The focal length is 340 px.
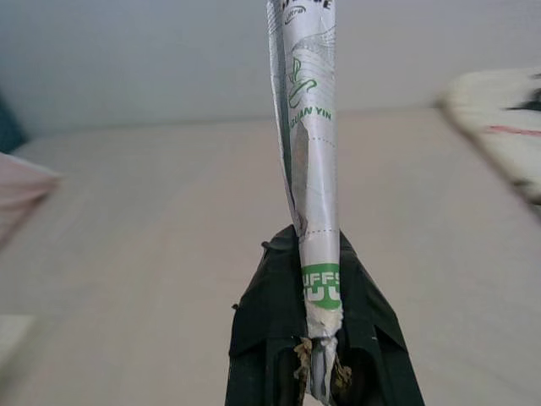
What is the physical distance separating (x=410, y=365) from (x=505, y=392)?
1.379 feet

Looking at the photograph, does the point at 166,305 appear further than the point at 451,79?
No

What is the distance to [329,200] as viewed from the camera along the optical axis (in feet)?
0.254

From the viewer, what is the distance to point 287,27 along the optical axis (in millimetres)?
106

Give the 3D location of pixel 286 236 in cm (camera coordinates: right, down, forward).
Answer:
(0.4, 1.0, 8.7)

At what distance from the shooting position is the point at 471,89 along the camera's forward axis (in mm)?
814

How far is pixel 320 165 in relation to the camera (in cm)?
8.3

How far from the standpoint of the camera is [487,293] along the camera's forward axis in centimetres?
45.4

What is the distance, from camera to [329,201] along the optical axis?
0.077 meters

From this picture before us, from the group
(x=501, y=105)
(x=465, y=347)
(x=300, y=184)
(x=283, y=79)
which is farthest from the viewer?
(x=501, y=105)

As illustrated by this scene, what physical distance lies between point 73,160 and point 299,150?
39.93 inches

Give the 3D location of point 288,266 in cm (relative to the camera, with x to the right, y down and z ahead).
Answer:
(0.4, 1.5, 7.6)

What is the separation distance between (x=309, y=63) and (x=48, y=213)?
0.862 meters

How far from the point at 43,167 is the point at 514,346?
98.2cm

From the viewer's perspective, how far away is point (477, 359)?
0.396 meters

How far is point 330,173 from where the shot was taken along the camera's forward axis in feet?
0.271

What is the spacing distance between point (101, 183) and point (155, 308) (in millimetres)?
439

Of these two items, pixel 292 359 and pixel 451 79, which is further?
pixel 451 79

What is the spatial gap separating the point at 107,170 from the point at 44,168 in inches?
5.79

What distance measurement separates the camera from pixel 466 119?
0.767 metres

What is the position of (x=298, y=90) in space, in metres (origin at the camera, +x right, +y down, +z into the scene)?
(0.008, -0.031, 0.097)

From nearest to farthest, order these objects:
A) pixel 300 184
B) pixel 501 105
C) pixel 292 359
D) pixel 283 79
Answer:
1. pixel 292 359
2. pixel 300 184
3. pixel 283 79
4. pixel 501 105

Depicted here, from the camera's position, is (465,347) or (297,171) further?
(465,347)
